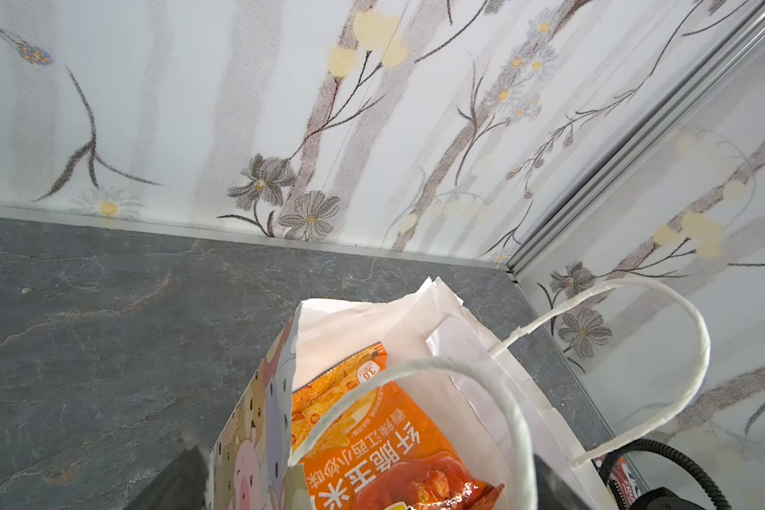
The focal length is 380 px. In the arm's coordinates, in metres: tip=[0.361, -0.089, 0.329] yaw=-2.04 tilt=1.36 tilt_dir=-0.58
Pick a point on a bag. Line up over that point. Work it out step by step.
Bag: pixel (253, 445)
Where the gripper would land: below the image
Error right in the image ≈ -0.004 m
Error up in the image ≈ 0.050 m
Image right, in the arm's axes = (cos(yaw), sin(yaw)) = (cos(-2.04), sin(-2.04)) = (-0.452, -0.892)
Image up, in the arm's axes = (-sin(yaw), cos(yaw)) = (0.892, -0.452)
Move = error right × image right + error up × image up = -0.004 × (-0.452, -0.892) + 0.050 × (0.892, -0.452) = (0.046, -0.019) m
Target = tip + move = (0.361, -0.089) + (0.046, -0.019) = (0.407, -0.108) m
Length of the move = √(0.046² + (-0.019)²) = 0.050 m
Lined up before the move (within 0.02 m)? 0.050 ≥ 0.02, so no
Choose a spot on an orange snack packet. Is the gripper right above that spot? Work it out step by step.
Orange snack packet: pixel (399, 501)
Where the gripper would land: below the image
Error right in the image ≈ 0.087 m
Error up in the image ≈ 0.041 m
Image right, in the arm's axes = (cos(yaw), sin(yaw)) = (cos(-2.04), sin(-2.04)) = (-0.452, -0.892)
Image up, in the arm's axes = (-sin(yaw), cos(yaw)) = (0.892, -0.452)
Move = error right × image right + error up × image up = 0.087 × (-0.452, -0.892) + 0.041 × (0.892, -0.452) = (-0.003, -0.096) m
Target = tip + move = (0.361, -0.089) + (-0.003, -0.096) = (0.358, -0.185) m
Length of the move = √((-0.003)² + (-0.096)²) = 0.096 m
Lined up (within 0.02 m)? 0.096 ≥ 0.02, so no
